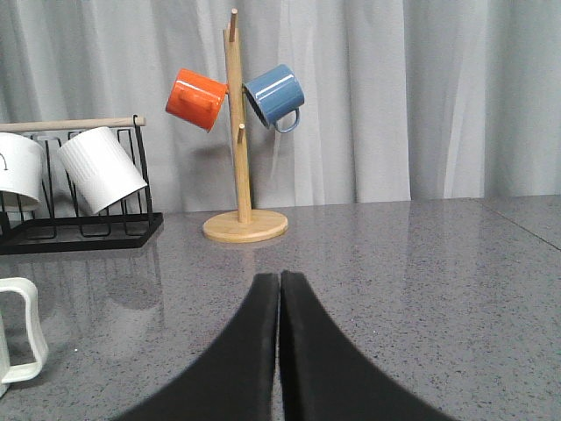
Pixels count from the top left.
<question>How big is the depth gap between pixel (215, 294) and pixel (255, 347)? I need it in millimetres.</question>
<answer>387</answer>
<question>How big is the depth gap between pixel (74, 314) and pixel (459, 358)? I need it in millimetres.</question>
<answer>97</answer>
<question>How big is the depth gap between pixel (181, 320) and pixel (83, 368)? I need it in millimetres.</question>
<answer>66</answer>
